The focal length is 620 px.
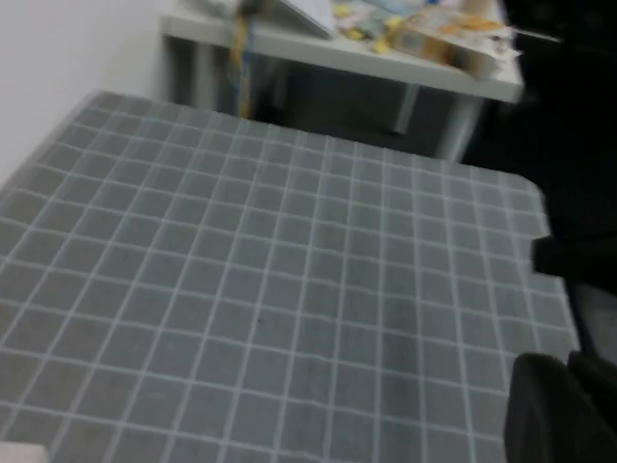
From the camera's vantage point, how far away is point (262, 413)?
548mm

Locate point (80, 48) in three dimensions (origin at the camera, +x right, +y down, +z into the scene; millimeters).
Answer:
(-297, -239, 828)

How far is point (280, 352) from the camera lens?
1.976ft

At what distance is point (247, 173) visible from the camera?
83.5 cm

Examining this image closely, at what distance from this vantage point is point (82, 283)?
0.645 meters

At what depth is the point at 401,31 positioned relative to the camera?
1043mm

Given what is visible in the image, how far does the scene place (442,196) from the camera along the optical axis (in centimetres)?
85.7

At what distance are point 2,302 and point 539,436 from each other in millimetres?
624

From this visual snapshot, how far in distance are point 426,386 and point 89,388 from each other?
0.307 m

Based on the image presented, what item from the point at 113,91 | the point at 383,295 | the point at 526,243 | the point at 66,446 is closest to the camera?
the point at 66,446

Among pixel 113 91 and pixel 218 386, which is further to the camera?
pixel 113 91

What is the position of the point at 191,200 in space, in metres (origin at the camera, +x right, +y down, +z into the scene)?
(-0.144, -0.038, 0.771)

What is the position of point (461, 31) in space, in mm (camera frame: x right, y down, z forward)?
(257, -334, 1060)

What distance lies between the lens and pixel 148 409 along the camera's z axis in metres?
0.541

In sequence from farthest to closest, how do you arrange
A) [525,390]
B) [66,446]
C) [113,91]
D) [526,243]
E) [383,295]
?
1. [113,91]
2. [526,243]
3. [383,295]
4. [66,446]
5. [525,390]

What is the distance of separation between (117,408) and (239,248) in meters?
0.234

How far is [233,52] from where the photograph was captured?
1.070 meters

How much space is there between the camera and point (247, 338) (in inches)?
24.08

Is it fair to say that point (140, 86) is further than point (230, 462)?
Yes

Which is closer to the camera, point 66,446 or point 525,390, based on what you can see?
point 525,390

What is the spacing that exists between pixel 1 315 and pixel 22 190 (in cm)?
19.8

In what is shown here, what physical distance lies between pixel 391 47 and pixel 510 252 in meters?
0.447

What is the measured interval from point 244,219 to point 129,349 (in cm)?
22.8
